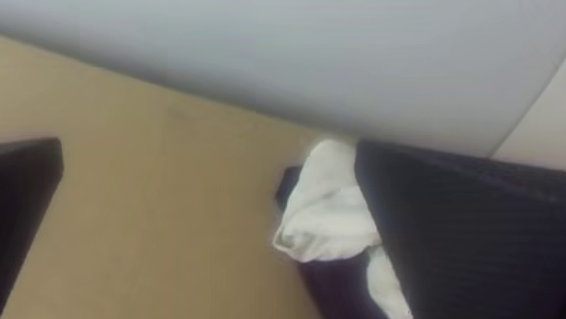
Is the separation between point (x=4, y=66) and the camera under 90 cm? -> Yes
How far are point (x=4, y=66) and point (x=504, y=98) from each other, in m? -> 0.775 m
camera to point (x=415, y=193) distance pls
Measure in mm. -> 92 mm
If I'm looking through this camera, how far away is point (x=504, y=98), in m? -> 0.765 m
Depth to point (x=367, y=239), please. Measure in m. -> 0.430 m
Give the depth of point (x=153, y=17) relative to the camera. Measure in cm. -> 61.4 cm
